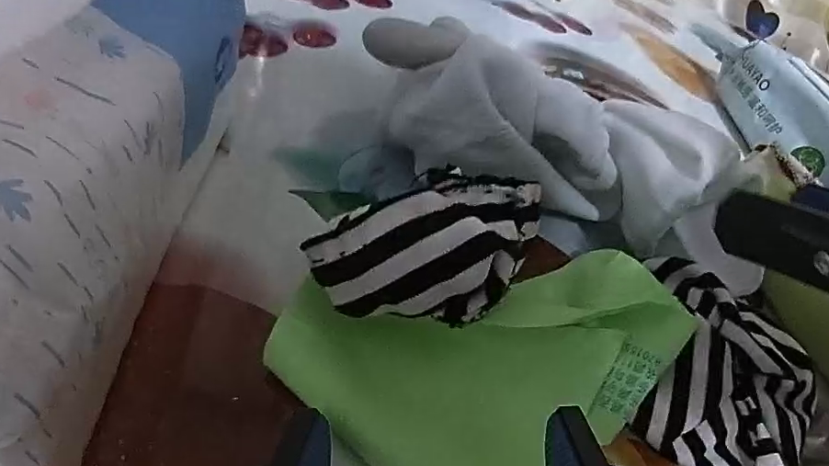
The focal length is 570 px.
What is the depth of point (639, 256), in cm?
18.8
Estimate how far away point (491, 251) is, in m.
0.123
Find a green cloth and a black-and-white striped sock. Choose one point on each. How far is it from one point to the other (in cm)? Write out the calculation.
Green cloth: pixel (472, 386), depth ≈ 14.3 cm
Black-and-white striped sock: pixel (425, 249), depth ≈ 12.2 cm
Gap in the image plane ≈ 3.6 cm
Depth gap = 14.3 - 12.2 = 2.1 cm
Distance = √(gap in the image plane² + depth gap²) = √(3.6² + 2.1²) = 4.2 cm
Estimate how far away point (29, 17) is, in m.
0.084
